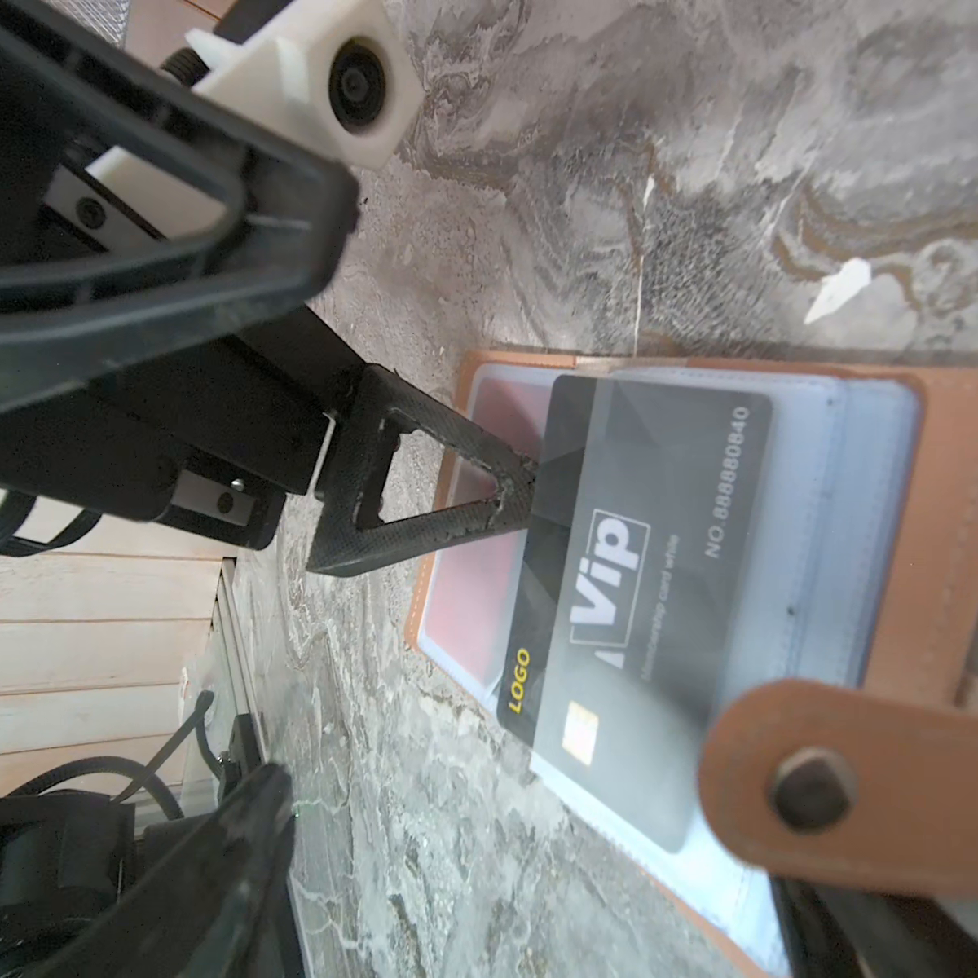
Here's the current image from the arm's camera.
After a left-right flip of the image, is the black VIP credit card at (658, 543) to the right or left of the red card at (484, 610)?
Left.
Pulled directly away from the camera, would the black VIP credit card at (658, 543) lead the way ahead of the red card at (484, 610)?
No.
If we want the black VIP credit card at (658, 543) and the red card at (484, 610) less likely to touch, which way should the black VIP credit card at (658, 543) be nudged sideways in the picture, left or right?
Right.
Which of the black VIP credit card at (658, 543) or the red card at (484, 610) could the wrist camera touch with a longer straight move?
The red card.
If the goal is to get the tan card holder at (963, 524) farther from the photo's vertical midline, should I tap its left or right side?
Left.
